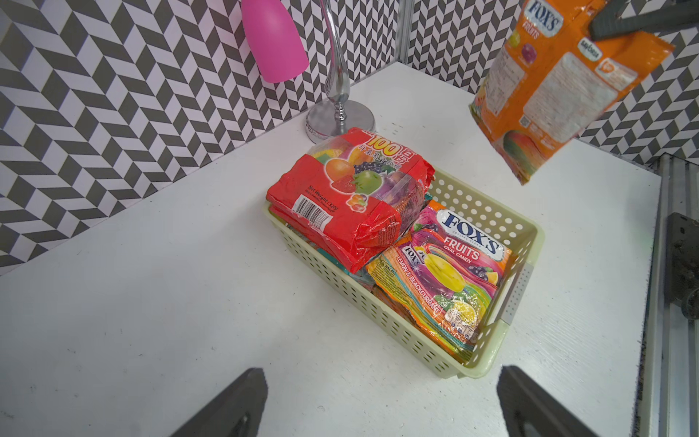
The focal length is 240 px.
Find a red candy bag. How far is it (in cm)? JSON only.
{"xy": [348, 196], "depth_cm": 28.0}
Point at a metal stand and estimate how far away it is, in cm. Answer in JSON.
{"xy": [338, 114], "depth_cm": 51.0}
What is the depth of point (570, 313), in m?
0.33
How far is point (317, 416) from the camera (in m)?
0.26
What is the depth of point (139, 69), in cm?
33.6
